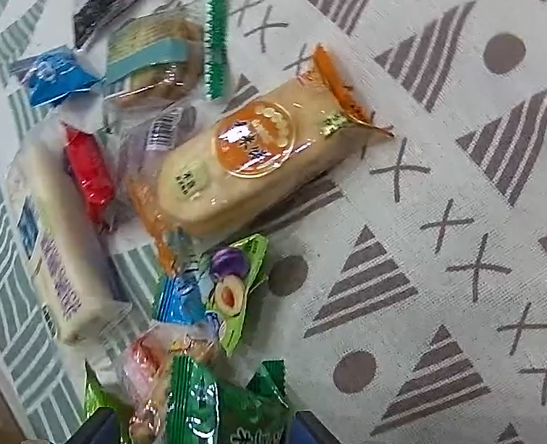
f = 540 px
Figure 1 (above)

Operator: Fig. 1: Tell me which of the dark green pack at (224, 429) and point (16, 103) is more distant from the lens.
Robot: Point (16, 103), I'd say.
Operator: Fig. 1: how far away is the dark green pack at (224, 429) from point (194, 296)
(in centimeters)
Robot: About 5.6 centimetres.
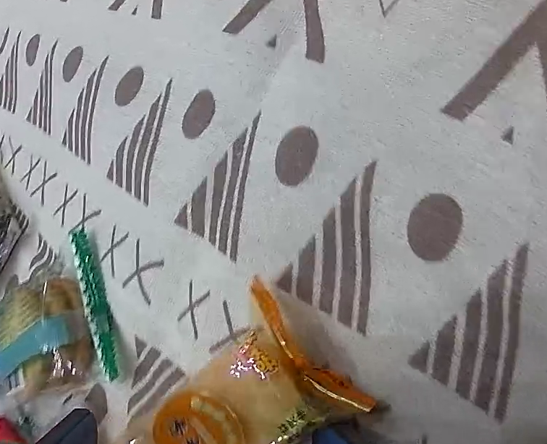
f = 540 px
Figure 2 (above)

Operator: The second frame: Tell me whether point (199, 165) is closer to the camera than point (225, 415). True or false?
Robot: False.
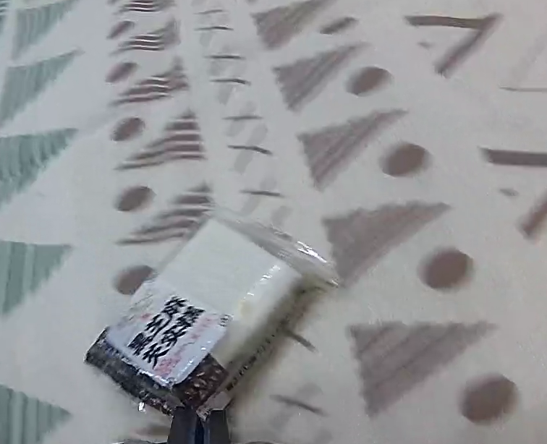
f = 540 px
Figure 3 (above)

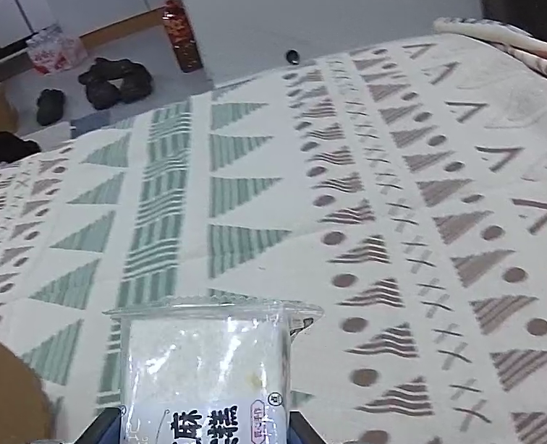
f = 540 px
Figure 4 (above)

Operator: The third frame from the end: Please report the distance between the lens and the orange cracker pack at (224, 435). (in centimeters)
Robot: Somewhere near 13.8 centimetres.
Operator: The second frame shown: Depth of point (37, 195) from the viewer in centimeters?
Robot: 24.6 centimetres from the camera.
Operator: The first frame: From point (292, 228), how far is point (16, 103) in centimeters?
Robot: Estimated: 24.5 centimetres.
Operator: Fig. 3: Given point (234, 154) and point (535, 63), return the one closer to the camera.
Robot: Point (535, 63), it seems.
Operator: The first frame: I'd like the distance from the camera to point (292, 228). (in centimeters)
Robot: It's about 21.3 centimetres away.
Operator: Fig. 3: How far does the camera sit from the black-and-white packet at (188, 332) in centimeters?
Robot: It's 15.2 centimetres away.
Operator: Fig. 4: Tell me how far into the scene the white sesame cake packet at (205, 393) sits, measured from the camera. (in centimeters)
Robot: Around 12.2 centimetres.
